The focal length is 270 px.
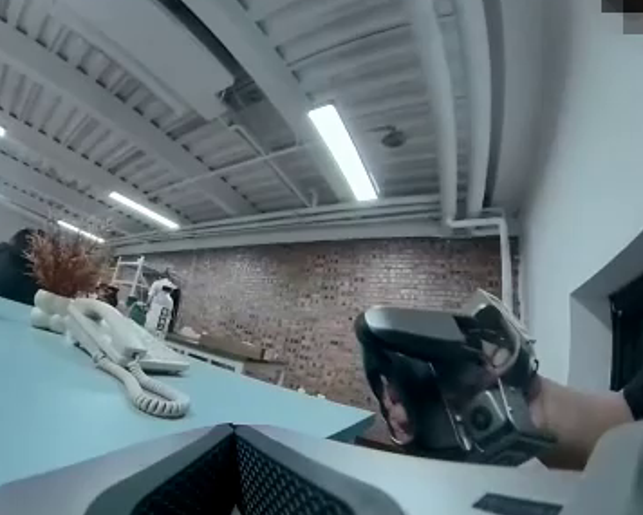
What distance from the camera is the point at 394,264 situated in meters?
3.885

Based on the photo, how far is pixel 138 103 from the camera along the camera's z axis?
2.365m

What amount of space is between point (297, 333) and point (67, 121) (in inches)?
172.49

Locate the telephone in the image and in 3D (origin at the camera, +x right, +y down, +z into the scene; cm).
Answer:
(105,333), at (-34.1, 11.9, 33.4)

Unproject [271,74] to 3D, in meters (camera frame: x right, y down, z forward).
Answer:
(-0.312, -1.443, 1.955)

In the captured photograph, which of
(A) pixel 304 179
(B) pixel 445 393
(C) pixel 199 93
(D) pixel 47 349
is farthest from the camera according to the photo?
(A) pixel 304 179

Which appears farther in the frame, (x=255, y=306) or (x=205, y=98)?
(x=255, y=306)

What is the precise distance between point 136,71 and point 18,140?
2512 mm

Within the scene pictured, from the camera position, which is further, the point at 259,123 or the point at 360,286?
the point at 360,286

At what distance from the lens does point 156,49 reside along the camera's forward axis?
1.546 m

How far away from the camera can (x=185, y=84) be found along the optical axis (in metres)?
1.880

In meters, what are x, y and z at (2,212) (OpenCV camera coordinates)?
(-5.428, -1.050, 2.714)

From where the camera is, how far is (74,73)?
174.7 cm

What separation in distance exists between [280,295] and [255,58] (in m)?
3.191

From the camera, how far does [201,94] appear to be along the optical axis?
79.00 inches

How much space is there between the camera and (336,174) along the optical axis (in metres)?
3.326

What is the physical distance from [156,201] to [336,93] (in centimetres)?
376.7

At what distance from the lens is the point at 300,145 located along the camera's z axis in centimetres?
288.7
